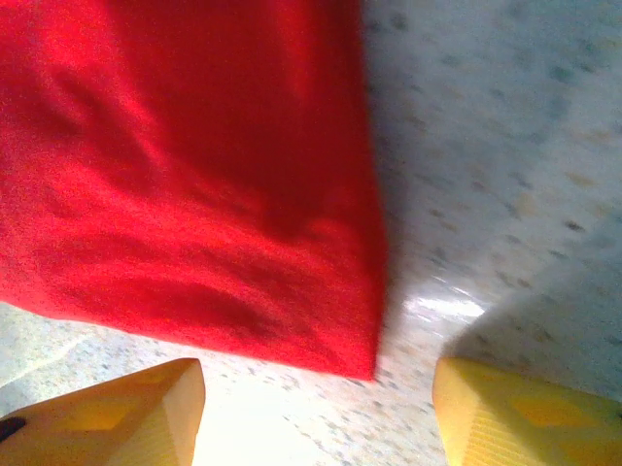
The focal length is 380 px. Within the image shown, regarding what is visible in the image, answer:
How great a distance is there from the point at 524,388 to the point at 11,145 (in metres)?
0.127

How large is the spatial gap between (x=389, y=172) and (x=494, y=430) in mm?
52

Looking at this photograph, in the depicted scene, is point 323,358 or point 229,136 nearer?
point 229,136

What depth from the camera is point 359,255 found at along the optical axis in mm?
77

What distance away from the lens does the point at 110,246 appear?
97 millimetres

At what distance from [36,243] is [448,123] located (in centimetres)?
10.9

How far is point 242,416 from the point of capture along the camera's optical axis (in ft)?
0.491

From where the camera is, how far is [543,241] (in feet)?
0.229

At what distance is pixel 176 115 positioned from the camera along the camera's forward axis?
73 mm

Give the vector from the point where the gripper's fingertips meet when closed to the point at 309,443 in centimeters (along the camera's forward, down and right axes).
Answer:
(4.0, 3.8, -0.2)

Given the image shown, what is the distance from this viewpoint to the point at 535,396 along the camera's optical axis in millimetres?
71

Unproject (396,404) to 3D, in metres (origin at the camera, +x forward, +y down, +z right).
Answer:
(0.105, 0.046, 0.023)

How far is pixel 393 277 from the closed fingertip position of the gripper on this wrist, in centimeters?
3.1

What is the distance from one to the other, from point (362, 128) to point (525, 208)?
1.32 inches

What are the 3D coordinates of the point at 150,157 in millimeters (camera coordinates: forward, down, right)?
(77, -16, -33)

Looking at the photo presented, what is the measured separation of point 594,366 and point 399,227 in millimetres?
46

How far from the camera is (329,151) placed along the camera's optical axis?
7.0 centimetres

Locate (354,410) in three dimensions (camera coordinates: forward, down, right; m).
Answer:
(0.114, 0.052, 0.013)

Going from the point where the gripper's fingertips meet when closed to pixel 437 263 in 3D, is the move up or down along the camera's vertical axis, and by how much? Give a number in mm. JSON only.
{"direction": "up", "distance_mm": 29}

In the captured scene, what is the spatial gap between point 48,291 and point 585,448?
0.437ft

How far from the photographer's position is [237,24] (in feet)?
0.215

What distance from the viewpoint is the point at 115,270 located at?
3.96 inches

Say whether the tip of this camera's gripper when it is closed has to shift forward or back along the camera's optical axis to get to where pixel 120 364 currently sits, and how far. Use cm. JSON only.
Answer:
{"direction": "forward", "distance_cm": 10.0}

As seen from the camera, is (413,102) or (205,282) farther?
(205,282)
